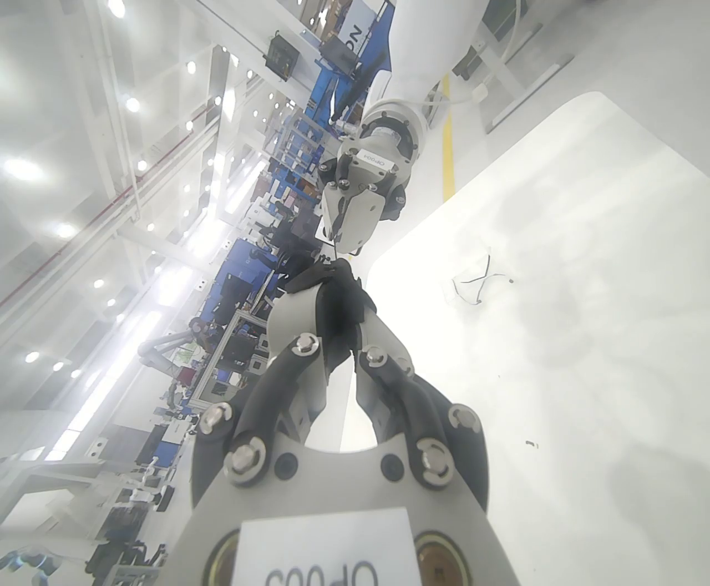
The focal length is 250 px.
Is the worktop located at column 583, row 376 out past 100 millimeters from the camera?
Yes
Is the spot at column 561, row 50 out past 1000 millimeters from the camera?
Yes
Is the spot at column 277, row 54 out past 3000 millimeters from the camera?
Yes
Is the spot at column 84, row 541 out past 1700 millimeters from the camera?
Yes
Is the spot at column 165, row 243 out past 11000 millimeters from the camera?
No
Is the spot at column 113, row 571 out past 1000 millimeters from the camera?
Yes
